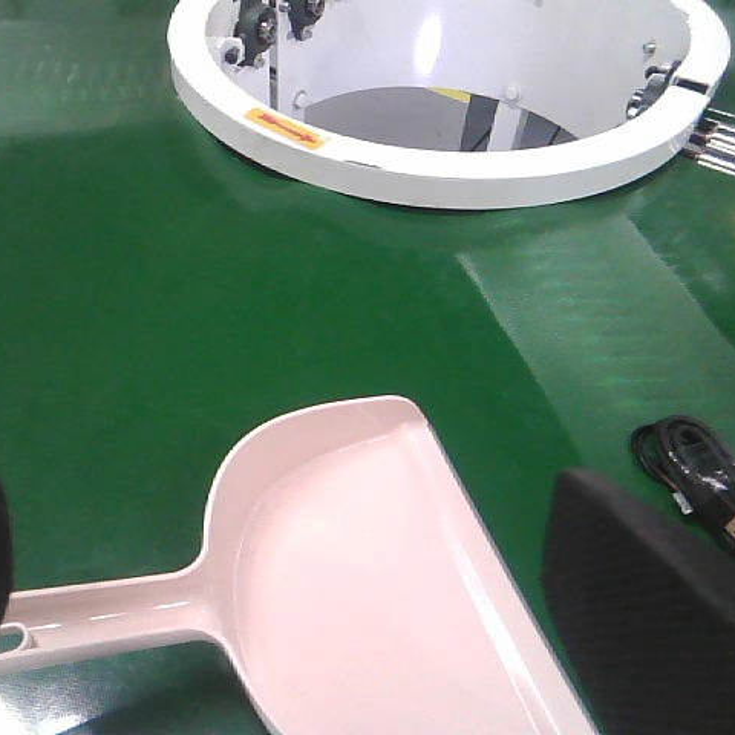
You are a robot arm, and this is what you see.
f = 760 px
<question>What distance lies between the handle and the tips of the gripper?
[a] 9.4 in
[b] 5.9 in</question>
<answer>a</answer>
